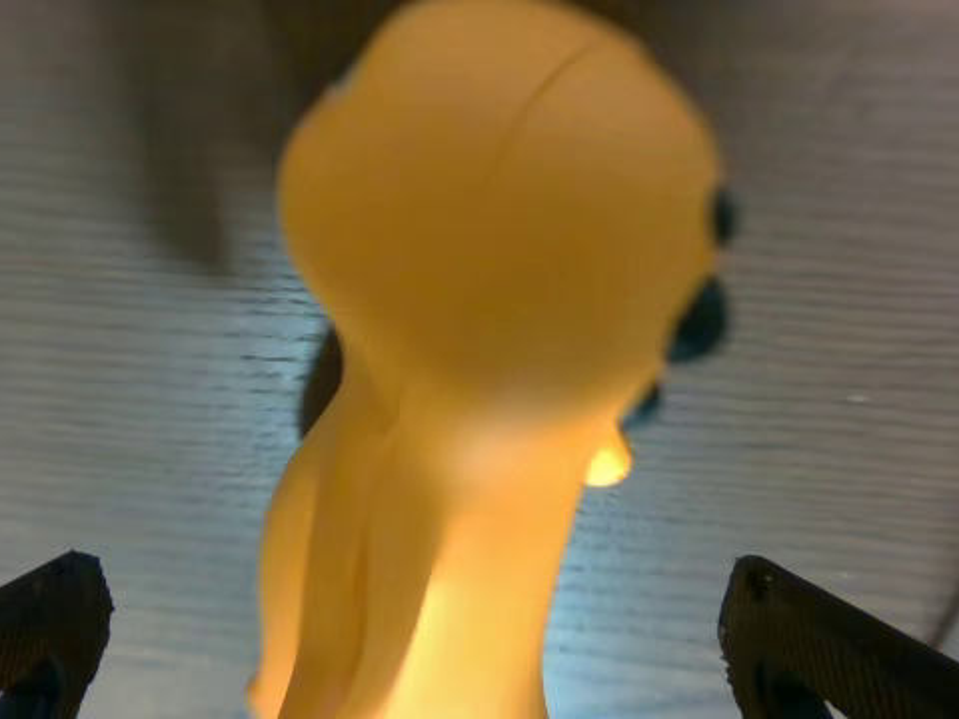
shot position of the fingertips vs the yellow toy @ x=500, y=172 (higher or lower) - Lower
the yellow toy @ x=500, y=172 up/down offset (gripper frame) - Up 5.8 cm
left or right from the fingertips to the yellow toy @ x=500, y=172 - Right
